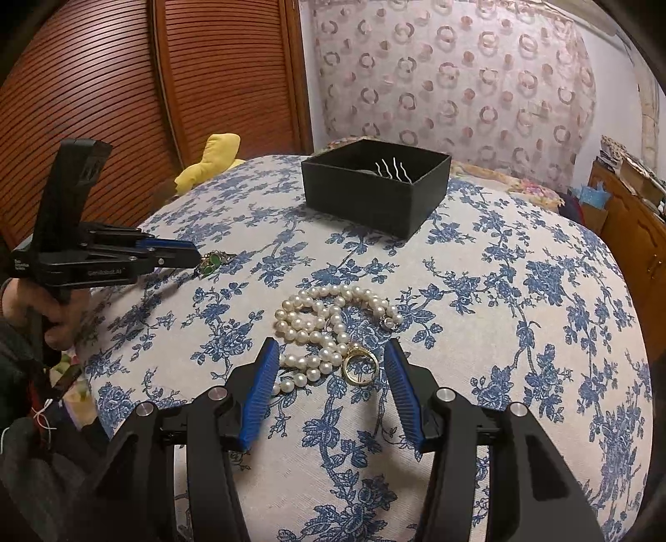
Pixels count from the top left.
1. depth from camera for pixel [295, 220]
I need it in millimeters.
270 millimeters
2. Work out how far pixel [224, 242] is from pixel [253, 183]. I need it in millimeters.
169 millimeters
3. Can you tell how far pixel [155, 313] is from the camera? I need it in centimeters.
19 centimeters
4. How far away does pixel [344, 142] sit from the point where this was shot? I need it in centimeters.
130 centimeters
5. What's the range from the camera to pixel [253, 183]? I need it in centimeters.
38 centimeters
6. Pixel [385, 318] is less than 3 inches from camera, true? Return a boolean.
false
